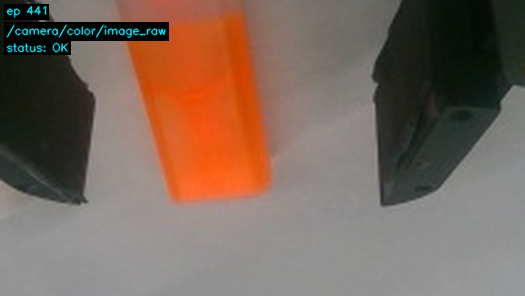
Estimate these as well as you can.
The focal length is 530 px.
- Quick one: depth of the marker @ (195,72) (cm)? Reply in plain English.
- Maybe 10.9 cm.
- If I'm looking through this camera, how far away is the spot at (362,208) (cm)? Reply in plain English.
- It's about 13.5 cm away.
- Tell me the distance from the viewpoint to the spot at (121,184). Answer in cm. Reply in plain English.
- Approximately 14.1 cm.
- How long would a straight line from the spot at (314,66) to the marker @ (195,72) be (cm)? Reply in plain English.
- About 2.8 cm.
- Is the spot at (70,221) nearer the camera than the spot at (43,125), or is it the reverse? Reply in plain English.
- That would be the spot at (43,125).
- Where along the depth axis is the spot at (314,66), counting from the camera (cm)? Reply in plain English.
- Around 12.1 cm.
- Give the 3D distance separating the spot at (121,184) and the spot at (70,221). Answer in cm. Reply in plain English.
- approx 2.0 cm
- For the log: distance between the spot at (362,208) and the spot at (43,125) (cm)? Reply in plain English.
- Somewhere around 8.0 cm.
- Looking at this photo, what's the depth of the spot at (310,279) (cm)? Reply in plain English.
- 14.6 cm from the camera.
